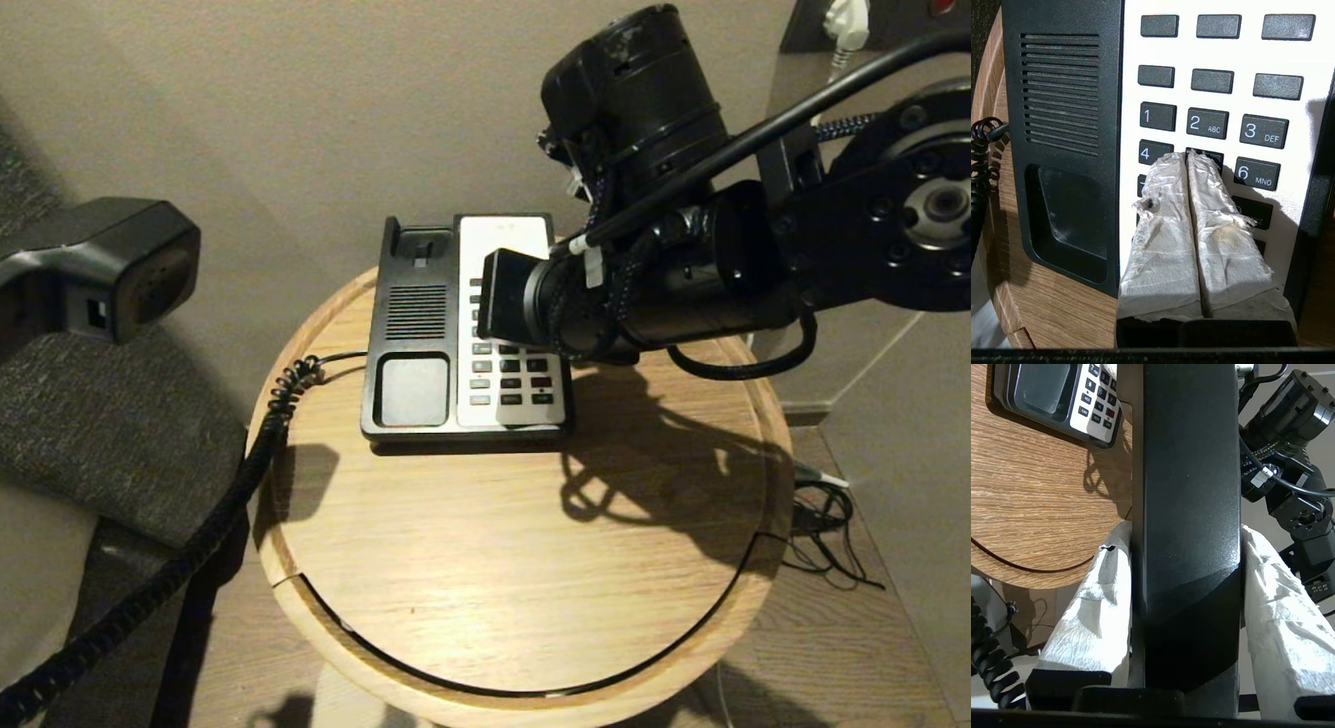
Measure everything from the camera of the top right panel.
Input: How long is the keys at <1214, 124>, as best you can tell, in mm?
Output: 15mm
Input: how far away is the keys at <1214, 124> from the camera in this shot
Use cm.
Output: 11.6cm
